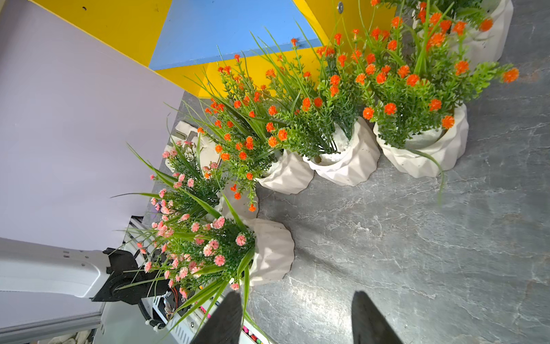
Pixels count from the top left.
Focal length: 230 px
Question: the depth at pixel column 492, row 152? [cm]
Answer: I'd say 23.5 cm.

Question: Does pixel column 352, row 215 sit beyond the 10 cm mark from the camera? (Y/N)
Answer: Y.

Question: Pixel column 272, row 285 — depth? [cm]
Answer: 37.8 cm, roughly.

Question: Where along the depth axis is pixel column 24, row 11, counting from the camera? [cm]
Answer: Close to 53.1 cm.

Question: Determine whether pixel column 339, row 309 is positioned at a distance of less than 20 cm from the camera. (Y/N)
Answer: N.

